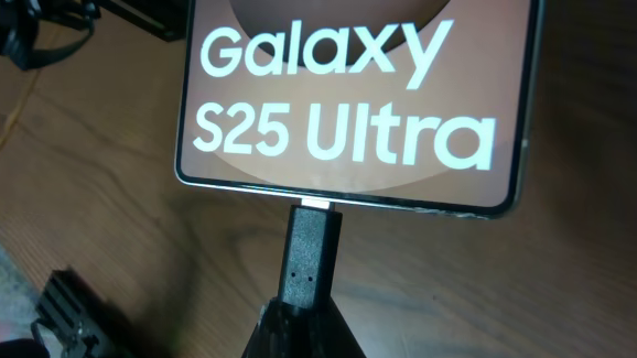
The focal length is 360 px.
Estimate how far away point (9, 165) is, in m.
0.660
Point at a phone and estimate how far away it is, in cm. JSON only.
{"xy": [356, 97], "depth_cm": 7.9}
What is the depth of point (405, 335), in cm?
28.6
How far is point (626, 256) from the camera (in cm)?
23.5
